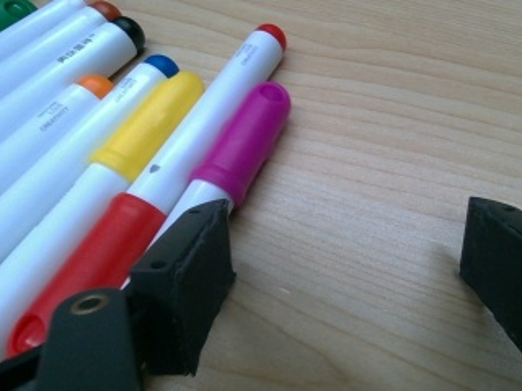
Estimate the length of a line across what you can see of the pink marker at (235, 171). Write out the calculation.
Actual size ≈ 1.5 cm
Edge pixels: (208, 155), (250, 180)
Apparent size = √((250 - 208)² + (180 - 155)²) = 49 px
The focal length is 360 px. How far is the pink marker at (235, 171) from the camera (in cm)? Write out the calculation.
Distance = focal length × actual size / apparent size = 360 × 1.5 / 49 = 11.0 cm
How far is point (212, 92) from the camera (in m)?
0.122
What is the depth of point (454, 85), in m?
0.144
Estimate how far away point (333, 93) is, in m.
0.142
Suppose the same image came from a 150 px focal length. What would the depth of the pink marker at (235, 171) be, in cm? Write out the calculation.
Distance = focal length × actual size / apparent size = 150 × 1.5 / 49 = 4.6 cm
